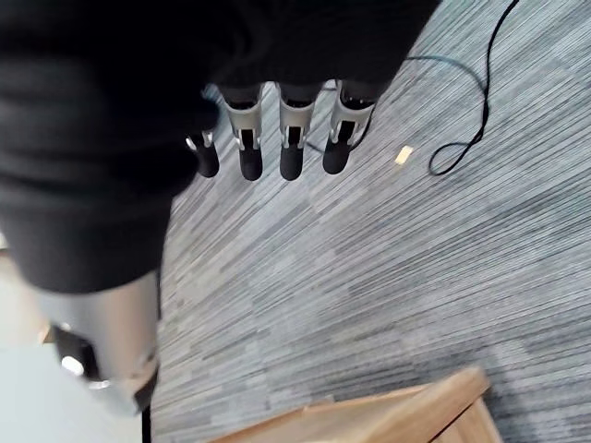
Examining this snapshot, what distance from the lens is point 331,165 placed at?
167 millimetres

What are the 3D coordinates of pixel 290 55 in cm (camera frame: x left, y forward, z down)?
(0.0, 7.0, -4.4)

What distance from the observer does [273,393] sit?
808 millimetres

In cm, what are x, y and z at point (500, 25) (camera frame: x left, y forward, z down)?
(-40.7, 55.3, -41.1)

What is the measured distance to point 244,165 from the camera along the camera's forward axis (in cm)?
18.5

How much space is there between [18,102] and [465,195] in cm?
63.2

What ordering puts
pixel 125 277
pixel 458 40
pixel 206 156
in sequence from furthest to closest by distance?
pixel 458 40 > pixel 206 156 > pixel 125 277

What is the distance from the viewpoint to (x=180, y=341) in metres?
1.22

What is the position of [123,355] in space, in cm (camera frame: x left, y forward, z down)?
(4.0, 6.9, 2.8)

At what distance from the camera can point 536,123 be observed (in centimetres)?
49.1

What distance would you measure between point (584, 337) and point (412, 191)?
36.0cm

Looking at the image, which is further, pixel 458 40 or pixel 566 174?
pixel 458 40

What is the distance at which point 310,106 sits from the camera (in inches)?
5.46

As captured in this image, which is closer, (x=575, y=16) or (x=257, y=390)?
(x=575, y=16)

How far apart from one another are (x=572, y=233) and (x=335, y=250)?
43.4 centimetres

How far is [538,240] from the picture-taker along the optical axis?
1.521ft

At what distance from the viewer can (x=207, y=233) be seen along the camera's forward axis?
1216 millimetres

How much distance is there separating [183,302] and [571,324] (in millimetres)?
1226

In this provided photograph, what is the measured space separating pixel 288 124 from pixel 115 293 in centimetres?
11.8

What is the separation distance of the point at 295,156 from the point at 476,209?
1.626ft

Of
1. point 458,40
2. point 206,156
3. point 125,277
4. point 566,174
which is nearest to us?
point 125,277

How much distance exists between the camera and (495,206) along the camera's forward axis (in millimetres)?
513
